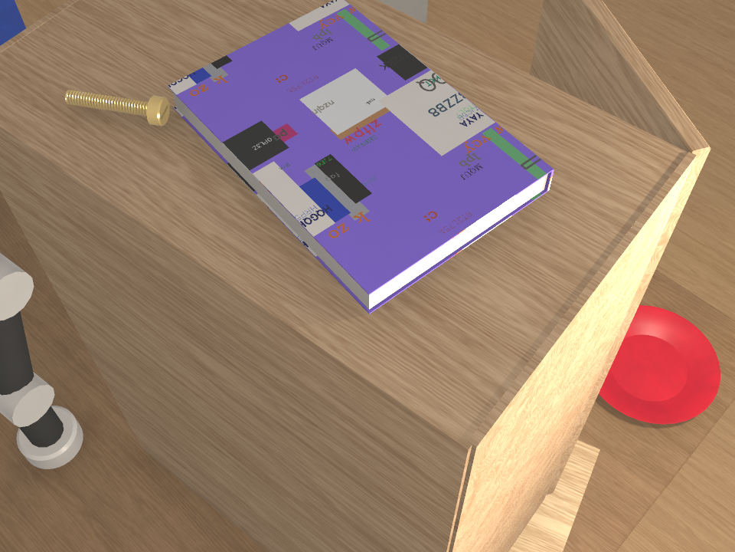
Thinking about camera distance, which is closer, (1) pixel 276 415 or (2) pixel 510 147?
(2) pixel 510 147

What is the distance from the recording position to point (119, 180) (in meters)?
0.551

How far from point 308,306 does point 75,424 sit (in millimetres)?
705

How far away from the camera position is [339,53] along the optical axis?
586mm

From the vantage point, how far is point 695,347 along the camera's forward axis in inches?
46.13

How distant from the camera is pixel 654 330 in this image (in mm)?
1193

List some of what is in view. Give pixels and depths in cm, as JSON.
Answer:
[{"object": "book", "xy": [360, 149], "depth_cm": 53.7}, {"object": "plate", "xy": [662, 369], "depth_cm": 116.2}]

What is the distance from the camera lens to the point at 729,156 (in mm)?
2220

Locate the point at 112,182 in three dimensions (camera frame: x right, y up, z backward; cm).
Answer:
(-16.1, 5.9, -55.1)

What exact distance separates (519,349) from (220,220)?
7.74 inches

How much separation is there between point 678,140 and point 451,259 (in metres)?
0.184

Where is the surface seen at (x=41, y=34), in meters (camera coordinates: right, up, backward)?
(-0.236, 0.175, -0.631)

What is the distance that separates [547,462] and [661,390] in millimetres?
382

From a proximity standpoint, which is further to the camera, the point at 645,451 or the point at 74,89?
the point at 645,451

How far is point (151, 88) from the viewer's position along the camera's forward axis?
0.598 m

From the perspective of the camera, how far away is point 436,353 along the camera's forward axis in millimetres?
478

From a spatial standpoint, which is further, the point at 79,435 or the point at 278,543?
the point at 79,435

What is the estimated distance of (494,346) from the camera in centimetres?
48.0
